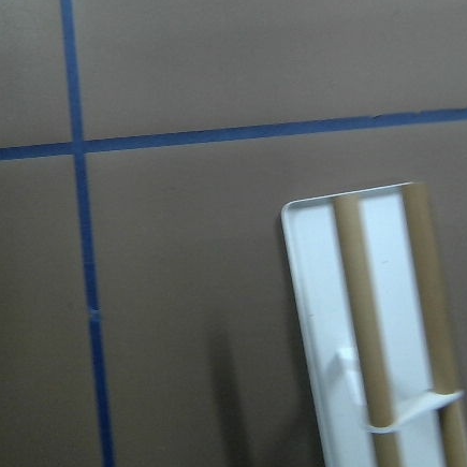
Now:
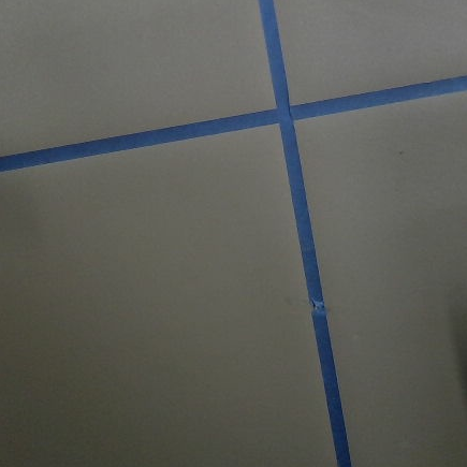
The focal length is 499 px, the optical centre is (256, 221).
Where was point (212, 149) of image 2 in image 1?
[17, 172]
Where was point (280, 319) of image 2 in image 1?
[61, 321]
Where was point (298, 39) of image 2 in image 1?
[94, 86]
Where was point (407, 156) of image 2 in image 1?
[177, 191]
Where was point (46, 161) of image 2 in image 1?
out of view
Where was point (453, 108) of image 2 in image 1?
[220, 154]
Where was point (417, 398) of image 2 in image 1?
[171, 406]
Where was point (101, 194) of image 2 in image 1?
out of view
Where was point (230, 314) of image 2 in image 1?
[20, 312]
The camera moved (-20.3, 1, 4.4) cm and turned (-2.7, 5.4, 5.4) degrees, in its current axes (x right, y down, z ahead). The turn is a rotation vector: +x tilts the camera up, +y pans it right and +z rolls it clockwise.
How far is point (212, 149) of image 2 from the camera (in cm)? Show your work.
Match in image 1: (17, 172)
Lens distortion: small
Without the rotation = (17, 172) rotated by (2.7, -5.4, -5.4) degrees = (-50, 171)
Disparity in x = -50 − 212 = -262 px
Pixels from centre = -50 − 256 = -306 px
Depth = (focal length × move right − pixels from centre × move ahead) ÷ disparity = (499 × (-20.3) − (-306) × 4.4) ÷ (-262) = (-10129.7 − (-1346.4)) ÷ (-262) = -8783.3 ÷ (-262) = 33.5 cm
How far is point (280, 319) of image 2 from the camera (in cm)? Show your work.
Match in image 1: (61, 321)
Lens distortion: small
Without the rotation = (61, 321) rotated by (2.7, -5.4, -5.4) degrees = (16, 321)
Disparity in x = 16 − 280 = -264 px
Pixels from centre = 16 − 256 = -240 px
Depth = (focal length × move right − pixels from centre × move ahead) ÷ disparity = (499 × (-20.3) − (-240) × 4.4) ÷ (-264) = (-10129.7 − (-1056)) ÷ (-264) = -9073.7 ÷ (-264) = 34.4 cm
